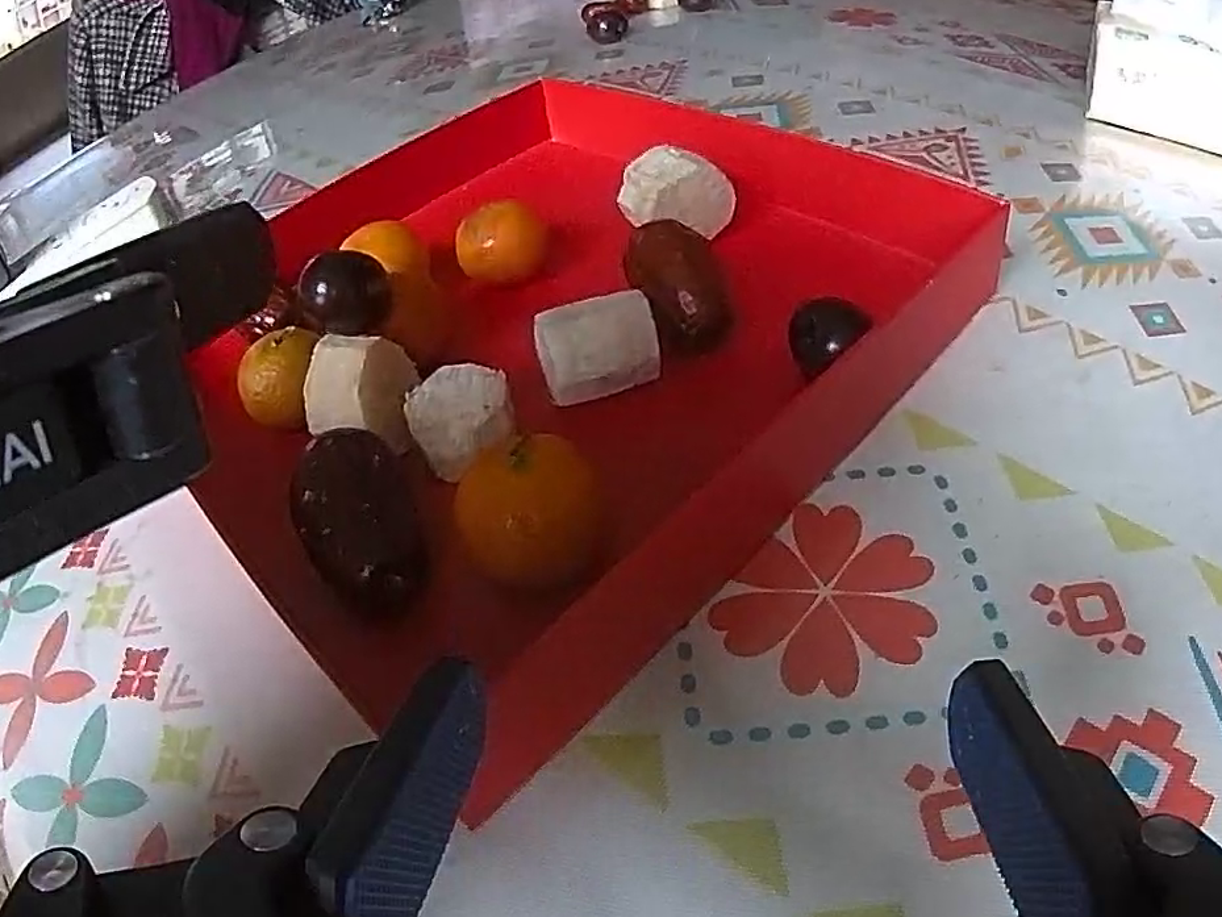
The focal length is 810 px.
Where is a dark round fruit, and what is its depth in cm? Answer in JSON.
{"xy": [825, 333], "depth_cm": 22.1}
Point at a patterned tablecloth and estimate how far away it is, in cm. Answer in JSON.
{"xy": [1185, 469], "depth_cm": 20.5}
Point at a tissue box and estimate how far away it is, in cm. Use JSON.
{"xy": [1206, 101], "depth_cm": 33.1}
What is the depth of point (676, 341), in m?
0.239
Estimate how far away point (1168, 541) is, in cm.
18.9
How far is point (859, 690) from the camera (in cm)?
16.9
